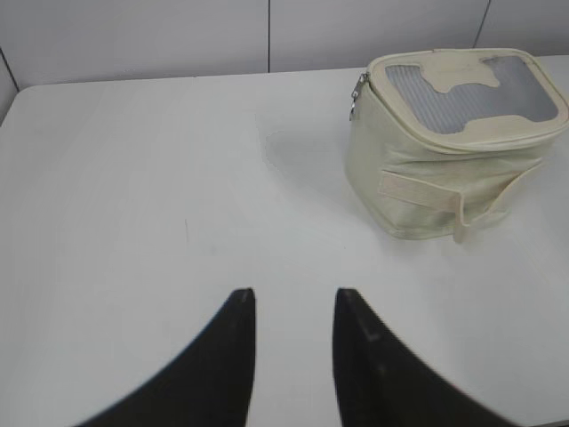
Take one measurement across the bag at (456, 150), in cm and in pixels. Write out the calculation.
Actual size ~ 20.4 cm
Opposite edges: (456, 50), (456, 241)
Size in pixels = 241 - 50 = 191 px
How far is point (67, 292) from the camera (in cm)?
41.1
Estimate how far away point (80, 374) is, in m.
0.36
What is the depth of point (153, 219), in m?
0.48
